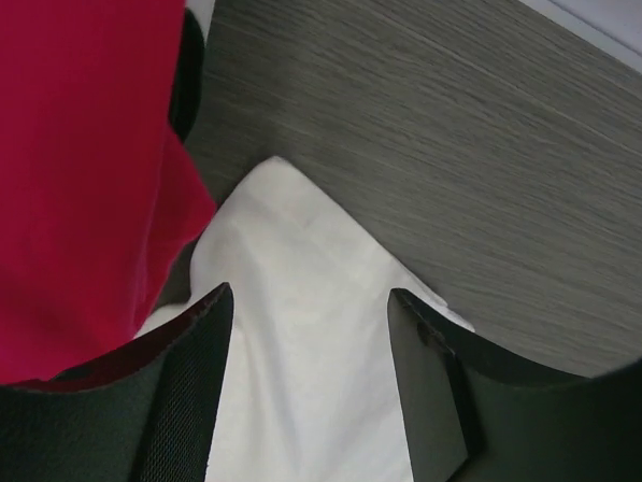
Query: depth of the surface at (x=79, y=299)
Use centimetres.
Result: 13.7 centimetres.
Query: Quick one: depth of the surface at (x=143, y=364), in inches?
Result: 3.1 inches.
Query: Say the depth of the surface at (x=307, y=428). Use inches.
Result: 10.4 inches.
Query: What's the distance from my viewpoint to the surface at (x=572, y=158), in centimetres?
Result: 25.8 centimetres.
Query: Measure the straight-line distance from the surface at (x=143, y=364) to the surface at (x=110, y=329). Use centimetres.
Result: 8.3 centimetres.
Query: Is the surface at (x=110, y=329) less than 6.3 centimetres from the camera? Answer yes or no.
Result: No.
